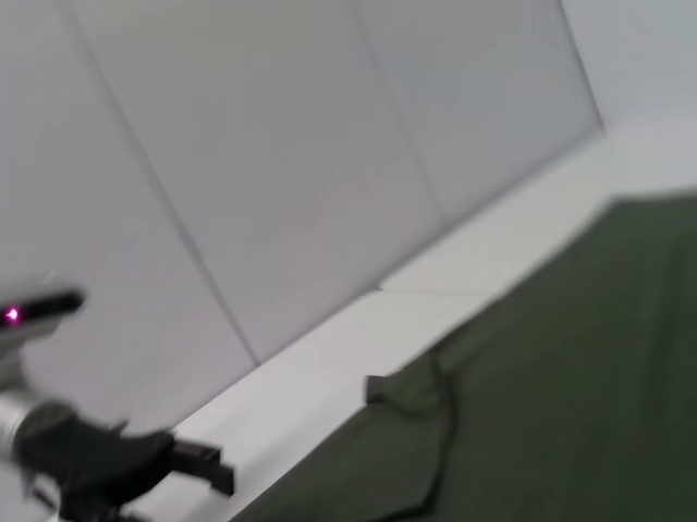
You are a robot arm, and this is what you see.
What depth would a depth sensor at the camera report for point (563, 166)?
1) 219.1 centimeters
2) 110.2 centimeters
2) 110.2 centimeters
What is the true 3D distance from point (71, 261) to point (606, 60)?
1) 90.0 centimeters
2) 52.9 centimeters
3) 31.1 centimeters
1) 90.0 centimeters
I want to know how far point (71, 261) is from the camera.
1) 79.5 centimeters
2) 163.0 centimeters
1) 79.5 centimeters
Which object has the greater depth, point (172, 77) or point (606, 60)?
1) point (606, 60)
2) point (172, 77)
1) point (606, 60)
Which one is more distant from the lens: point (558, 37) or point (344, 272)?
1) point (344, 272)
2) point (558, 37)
2) point (558, 37)
